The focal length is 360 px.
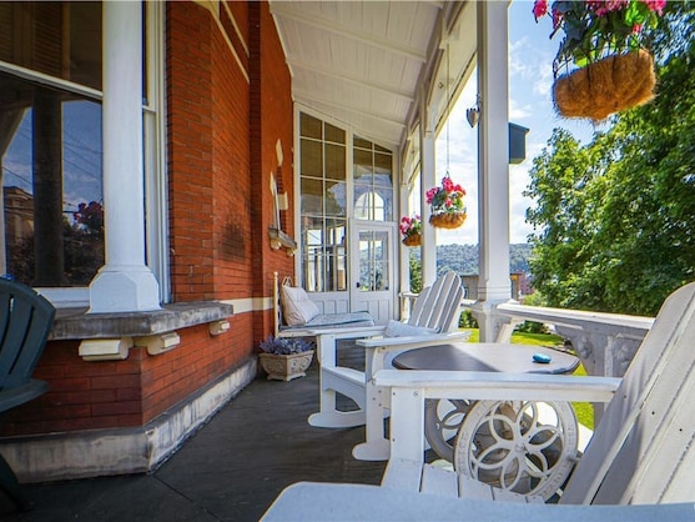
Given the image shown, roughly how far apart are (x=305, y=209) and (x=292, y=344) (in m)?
3.65

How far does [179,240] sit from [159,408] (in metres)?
1.08

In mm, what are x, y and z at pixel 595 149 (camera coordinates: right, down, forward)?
(8105, -3650, 11754)

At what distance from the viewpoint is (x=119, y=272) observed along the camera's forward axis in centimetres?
181

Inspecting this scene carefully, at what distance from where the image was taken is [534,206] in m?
13.7

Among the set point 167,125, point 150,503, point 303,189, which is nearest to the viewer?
point 150,503

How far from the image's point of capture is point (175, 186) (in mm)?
2444

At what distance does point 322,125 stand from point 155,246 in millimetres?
5519

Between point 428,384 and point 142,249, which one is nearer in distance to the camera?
point 428,384

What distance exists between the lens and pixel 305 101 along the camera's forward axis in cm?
688

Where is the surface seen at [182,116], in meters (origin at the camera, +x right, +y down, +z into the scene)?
(-1.17, -1.02, 2.50)

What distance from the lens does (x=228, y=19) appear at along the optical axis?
10.8ft

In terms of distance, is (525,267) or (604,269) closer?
(604,269)

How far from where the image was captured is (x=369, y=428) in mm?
1950

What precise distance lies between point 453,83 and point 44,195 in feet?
15.7

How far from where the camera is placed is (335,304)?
689cm

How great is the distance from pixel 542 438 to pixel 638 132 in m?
8.32

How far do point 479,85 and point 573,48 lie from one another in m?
1.34

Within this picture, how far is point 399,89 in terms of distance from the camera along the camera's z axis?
5.78 meters

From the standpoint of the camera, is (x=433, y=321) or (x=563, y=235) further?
(x=563, y=235)

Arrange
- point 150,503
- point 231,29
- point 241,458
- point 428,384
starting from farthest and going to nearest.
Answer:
point 231,29 > point 241,458 > point 150,503 > point 428,384

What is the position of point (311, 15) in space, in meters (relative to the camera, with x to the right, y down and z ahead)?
(-0.45, -3.04, 4.42)

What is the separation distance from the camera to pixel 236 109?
342cm
